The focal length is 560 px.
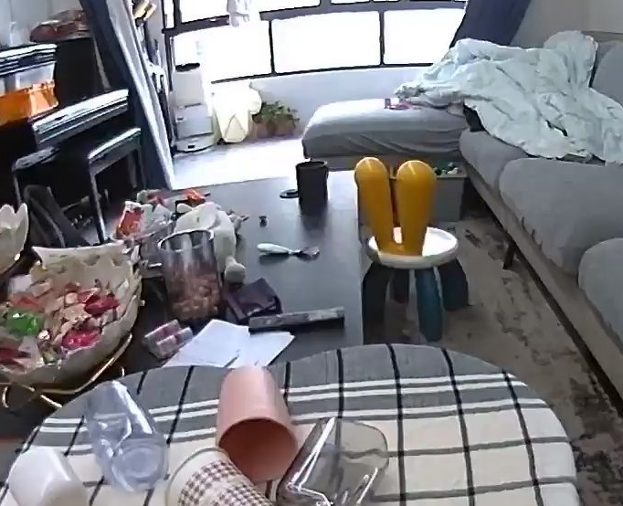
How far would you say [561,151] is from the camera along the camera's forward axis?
1.822 m

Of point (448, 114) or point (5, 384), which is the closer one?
point (5, 384)

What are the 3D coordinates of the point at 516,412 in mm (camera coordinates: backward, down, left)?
(-525, 158, -206)

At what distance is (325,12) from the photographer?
456.7 cm

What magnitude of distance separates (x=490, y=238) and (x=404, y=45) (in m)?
3.033

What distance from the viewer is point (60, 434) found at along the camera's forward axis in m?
0.583

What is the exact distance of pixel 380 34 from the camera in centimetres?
464.7

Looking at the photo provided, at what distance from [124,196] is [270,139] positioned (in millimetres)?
1617

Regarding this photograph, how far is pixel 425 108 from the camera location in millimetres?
2729

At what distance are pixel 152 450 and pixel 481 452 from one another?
0.307 m

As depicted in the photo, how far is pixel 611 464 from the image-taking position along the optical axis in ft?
3.354

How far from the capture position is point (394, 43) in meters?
4.687

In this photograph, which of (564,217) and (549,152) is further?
(549,152)

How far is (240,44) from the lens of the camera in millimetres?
4709

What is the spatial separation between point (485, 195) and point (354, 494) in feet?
6.454

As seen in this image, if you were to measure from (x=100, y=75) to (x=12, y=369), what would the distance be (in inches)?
124.34

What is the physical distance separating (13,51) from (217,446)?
2.782 m

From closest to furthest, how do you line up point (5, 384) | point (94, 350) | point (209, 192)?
1. point (94, 350)
2. point (5, 384)
3. point (209, 192)

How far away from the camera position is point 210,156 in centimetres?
436.7

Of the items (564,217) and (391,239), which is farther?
(391,239)

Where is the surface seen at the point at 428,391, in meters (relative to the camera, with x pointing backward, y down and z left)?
(-0.576, 0.146, -0.124)

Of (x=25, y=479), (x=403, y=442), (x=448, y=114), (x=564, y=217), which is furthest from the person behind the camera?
(x=448, y=114)

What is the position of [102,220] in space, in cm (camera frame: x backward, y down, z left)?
(-283.8, -20.5, 110.1)
